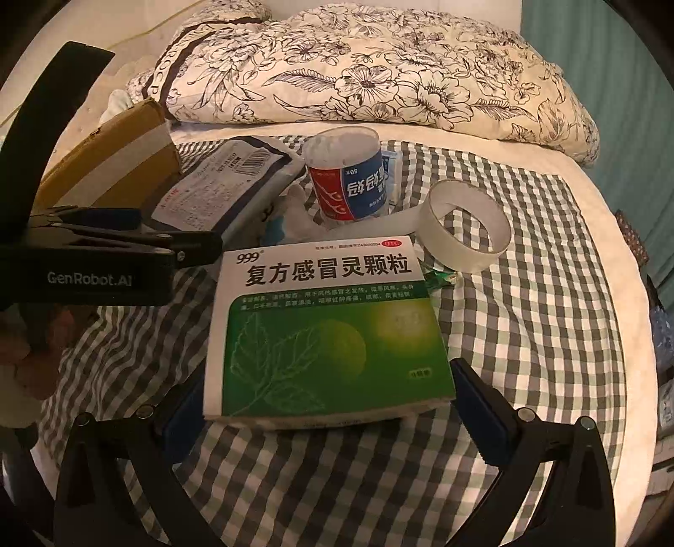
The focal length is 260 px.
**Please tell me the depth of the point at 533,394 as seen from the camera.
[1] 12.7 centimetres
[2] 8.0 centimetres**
[1] 12.7 centimetres

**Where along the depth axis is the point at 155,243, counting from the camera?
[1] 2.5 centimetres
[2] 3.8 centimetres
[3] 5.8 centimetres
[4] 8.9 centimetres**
[4] 8.9 centimetres

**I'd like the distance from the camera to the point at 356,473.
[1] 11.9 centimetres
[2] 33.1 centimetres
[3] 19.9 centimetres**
[1] 11.9 centimetres

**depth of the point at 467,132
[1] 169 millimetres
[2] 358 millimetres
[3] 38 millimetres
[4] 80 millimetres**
[2] 358 millimetres

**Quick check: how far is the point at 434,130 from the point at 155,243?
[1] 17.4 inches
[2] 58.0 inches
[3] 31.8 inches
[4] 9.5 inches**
[1] 17.4 inches

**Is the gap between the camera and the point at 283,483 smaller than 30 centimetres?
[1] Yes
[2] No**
[1] Yes

